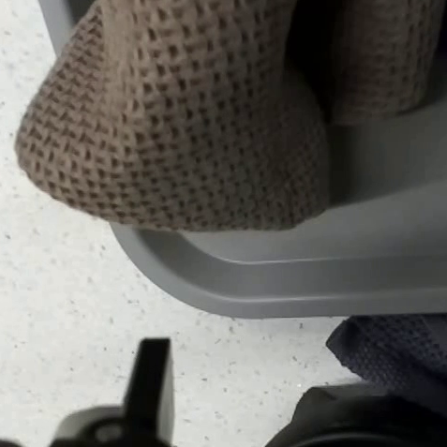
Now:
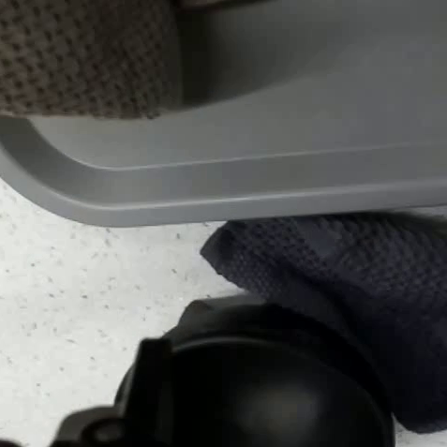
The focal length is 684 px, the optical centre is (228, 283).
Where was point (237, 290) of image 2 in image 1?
[358, 379]
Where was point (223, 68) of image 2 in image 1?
[363, 173]
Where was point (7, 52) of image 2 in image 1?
[195, 182]
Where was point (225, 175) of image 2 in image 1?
[354, 272]
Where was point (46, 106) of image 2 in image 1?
[218, 224]
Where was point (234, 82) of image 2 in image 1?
[369, 187]
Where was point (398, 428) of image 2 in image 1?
out of view
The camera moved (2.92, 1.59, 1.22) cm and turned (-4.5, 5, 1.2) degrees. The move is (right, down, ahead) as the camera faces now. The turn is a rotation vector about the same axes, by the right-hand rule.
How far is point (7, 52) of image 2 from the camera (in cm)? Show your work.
In image 1: (195, 182)
Lens distortion: small
Without the rotation = (195, 182) rotated by (4.5, -5, -1.2) degrees = (131, 127)
Shift in x = 131 - 7 = 124 px
Pixels from centre = 131 - 228 = -97 px
Depth = (focal length * move right - pixels from centre * move ahead) / shift = (684 * 2.92 - (-97) * 1.22) / 124 = (1997.28 - (-118.34)) / 124 = 2115.62 / 124 = 17.1 cm
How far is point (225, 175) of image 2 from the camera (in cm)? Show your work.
In image 1: (354, 272)
Lens distortion: small
Without the rotation = (354, 272) rotated by (4.5, -5, -1.2) degrees = (293, 217)
Shift in x = 293 - 225 = 68 px
Pixels from centre = 293 - 228 = 65 px
Depth = (focal length * move right - pixels from centre * move ahead) / shift = (684 * 2.92 - 65 * 1.22) / 68 = (1997.28 - 79.3) / 68 = 1917.98 / 68 = 28.2 cm
